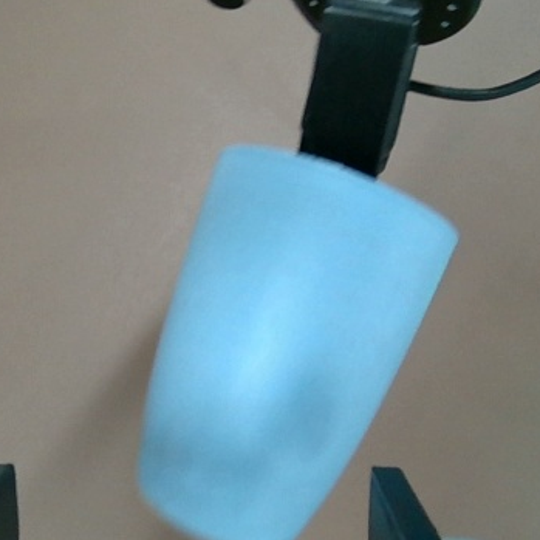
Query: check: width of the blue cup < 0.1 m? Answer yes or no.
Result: yes
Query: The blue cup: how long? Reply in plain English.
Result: Somewhere around 0.137 m.
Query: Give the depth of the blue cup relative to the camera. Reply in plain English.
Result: I'd say 0.198 m.
